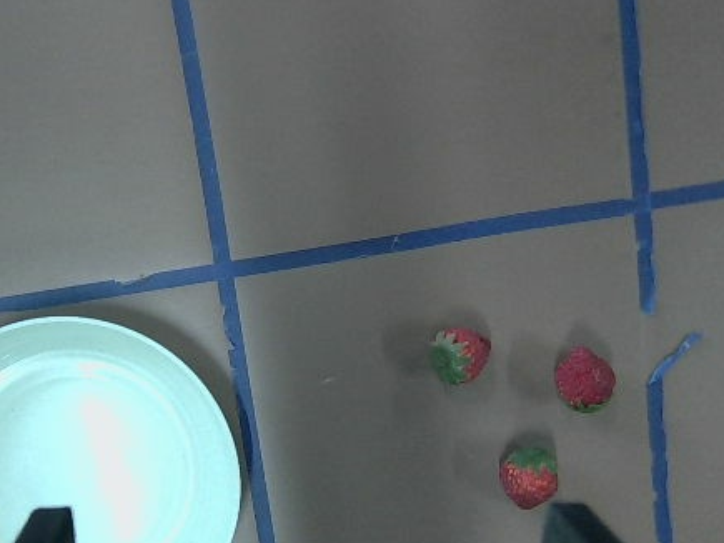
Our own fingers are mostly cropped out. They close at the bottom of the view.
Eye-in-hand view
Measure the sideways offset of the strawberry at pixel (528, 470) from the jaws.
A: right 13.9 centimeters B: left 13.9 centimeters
A
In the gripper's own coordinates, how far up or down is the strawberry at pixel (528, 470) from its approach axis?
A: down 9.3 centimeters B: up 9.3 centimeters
A
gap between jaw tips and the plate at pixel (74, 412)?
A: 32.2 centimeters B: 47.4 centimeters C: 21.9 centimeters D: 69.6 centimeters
A
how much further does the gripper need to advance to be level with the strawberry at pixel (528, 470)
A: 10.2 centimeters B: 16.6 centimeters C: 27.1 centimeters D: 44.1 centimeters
C
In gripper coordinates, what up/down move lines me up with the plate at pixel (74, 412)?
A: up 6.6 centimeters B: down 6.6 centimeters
B
